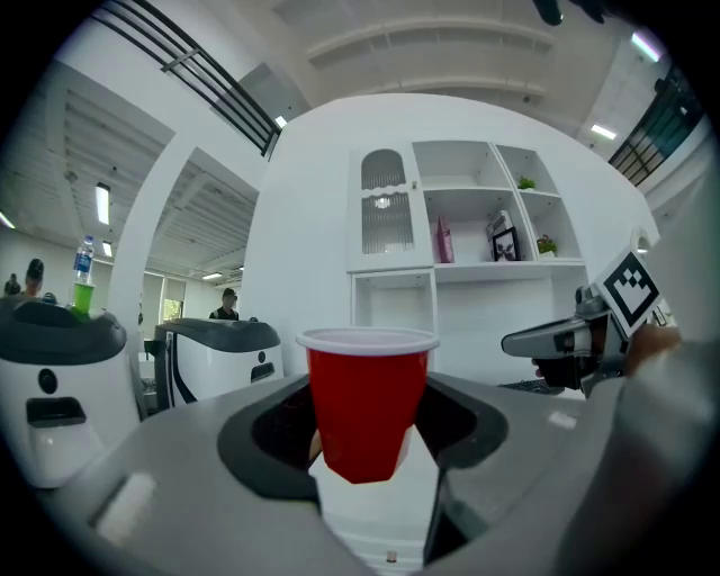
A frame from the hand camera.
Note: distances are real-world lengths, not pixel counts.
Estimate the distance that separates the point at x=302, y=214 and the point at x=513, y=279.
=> about 132.7 cm
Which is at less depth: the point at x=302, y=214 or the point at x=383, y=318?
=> the point at x=383, y=318
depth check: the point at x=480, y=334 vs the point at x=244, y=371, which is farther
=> the point at x=480, y=334
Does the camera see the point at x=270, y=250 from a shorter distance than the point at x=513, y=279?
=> no
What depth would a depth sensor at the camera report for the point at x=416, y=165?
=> about 58.7 cm
